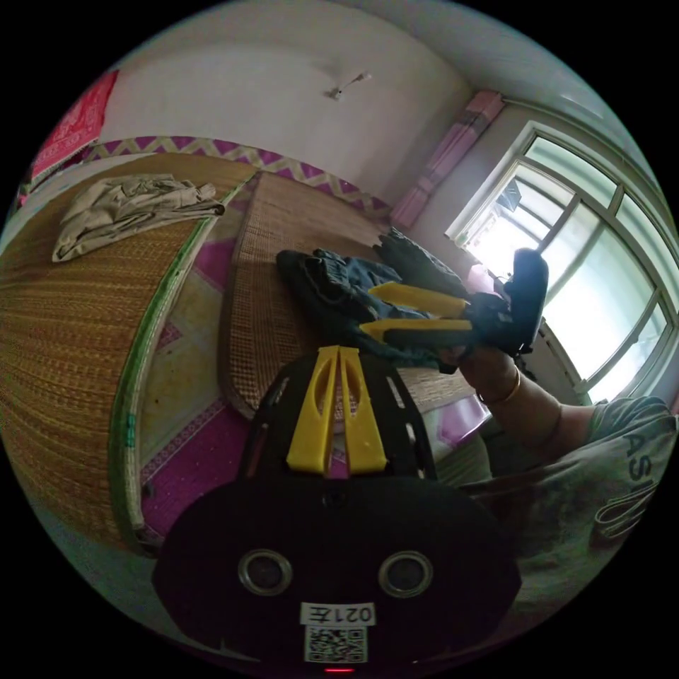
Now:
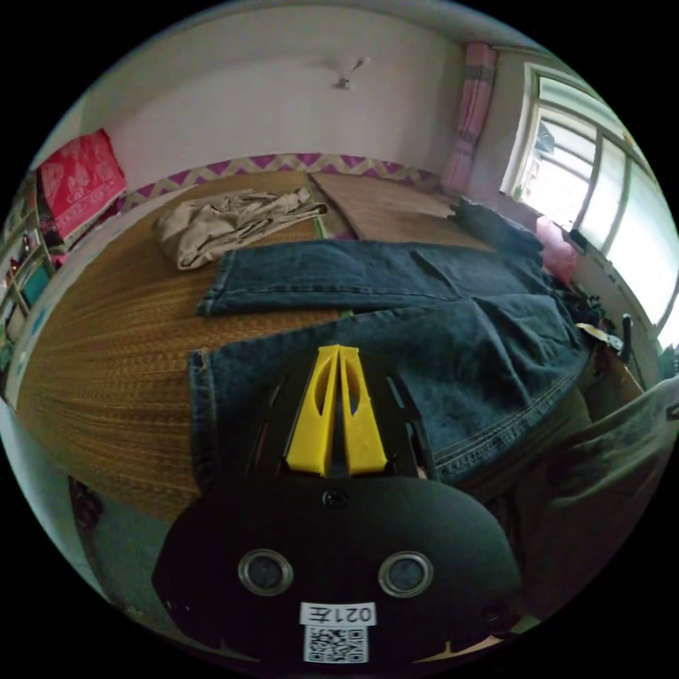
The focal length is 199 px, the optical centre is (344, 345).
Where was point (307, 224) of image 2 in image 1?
[189, 225]
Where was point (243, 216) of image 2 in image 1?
[124, 208]
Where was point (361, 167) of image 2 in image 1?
[317, 180]
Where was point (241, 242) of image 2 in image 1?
[114, 237]
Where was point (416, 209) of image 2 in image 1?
[342, 231]
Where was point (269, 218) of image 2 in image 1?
[153, 212]
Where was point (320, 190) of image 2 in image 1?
[252, 190]
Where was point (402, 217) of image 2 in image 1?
[313, 235]
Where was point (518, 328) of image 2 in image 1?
hidden
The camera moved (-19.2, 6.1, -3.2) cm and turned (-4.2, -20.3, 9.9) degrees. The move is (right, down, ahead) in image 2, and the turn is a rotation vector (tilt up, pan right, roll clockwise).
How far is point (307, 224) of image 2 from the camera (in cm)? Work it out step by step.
In image 1: (189, 225)
Lens distortion: too large to triangulate
Depth ~ 48.9 cm
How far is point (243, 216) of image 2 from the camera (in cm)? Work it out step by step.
In image 1: (124, 208)
Lens distortion: too large to triangulate
Depth ~ 36.4 cm
